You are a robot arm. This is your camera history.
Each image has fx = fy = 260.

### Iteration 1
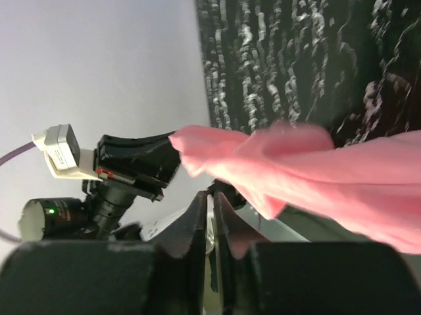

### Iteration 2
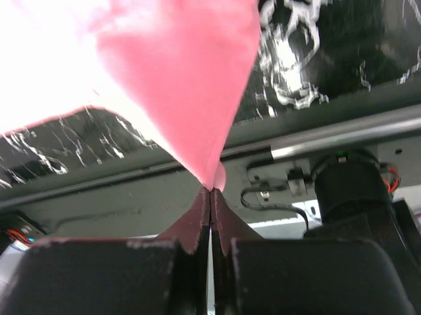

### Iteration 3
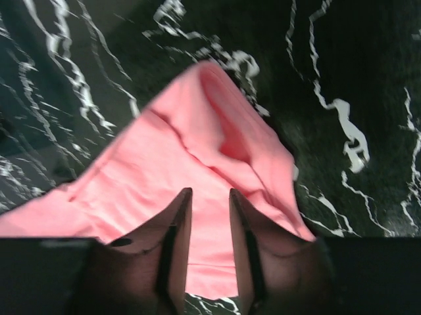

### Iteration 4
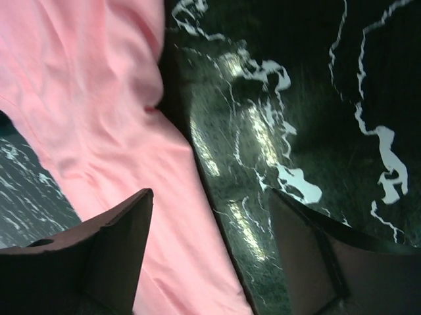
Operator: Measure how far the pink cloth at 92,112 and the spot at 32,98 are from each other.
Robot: The distance is about 7.6 centimeters.
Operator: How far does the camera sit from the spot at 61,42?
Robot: It's 16.3 centimeters away.
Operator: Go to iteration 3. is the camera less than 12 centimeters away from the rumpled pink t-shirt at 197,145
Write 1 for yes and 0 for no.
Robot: 0
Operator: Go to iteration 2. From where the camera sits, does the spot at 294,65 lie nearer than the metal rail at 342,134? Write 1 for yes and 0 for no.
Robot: 1
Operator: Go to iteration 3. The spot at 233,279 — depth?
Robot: Maybe 26.1 centimeters.
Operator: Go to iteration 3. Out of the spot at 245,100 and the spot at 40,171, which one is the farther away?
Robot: The spot at 40,171 is more distant.
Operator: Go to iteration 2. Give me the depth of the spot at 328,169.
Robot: Roughly 25.5 centimeters from the viewpoint.
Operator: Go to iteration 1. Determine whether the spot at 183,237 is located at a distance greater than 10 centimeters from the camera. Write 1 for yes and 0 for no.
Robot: 0
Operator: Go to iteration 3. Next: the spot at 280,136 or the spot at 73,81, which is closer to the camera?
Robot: Going with the spot at 280,136.
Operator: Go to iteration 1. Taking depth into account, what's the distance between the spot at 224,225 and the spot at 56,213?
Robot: I get 29.8 centimeters.
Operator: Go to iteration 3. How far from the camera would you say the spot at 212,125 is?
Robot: About 17.0 centimeters from the camera.
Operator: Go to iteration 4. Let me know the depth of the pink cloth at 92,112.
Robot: 18.1 centimeters, roughly.
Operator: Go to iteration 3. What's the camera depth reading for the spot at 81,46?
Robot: 18.9 centimeters, roughly.
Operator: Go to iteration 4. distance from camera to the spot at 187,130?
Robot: Maybe 18.0 centimeters.
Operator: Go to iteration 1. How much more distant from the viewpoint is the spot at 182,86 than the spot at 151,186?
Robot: The spot at 182,86 sits 48.8 centimeters further back.
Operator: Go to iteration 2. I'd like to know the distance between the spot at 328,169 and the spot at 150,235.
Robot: approx 30.0 centimeters
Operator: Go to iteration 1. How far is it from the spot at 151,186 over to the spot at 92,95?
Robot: Approximately 50.4 centimeters.
